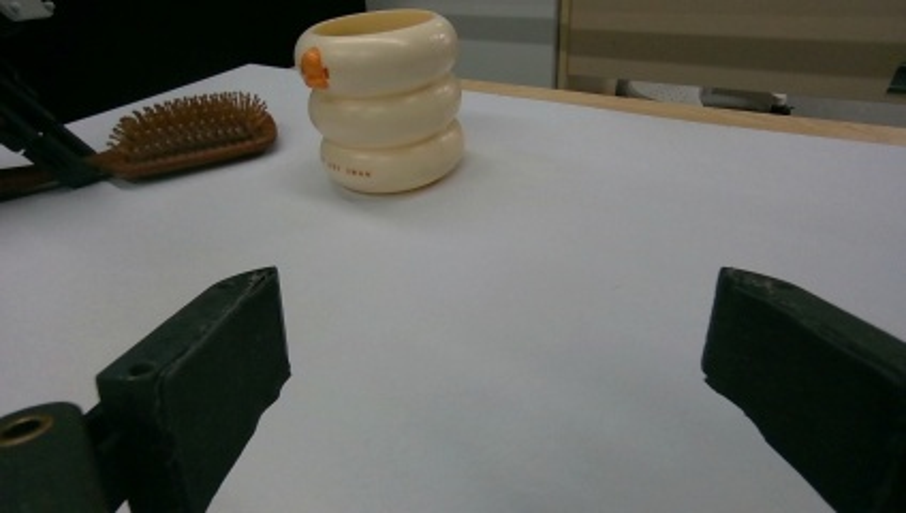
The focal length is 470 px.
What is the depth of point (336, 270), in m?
0.253
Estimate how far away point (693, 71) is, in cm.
126.5
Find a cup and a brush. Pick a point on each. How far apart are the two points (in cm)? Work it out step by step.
Cup: pixel (375, 58), depth ≈ 25.8 cm
Brush: pixel (191, 133), depth ≈ 38.2 cm
Difference across the image ≈ 17.3 cm
Depth difference = 38.2 − 25.8 = 12.4 cm
Straight-line distance = √(difference across the image² + depth difference²) = √(17.3² + 12.4²) = 21.3 cm
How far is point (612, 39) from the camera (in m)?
1.329
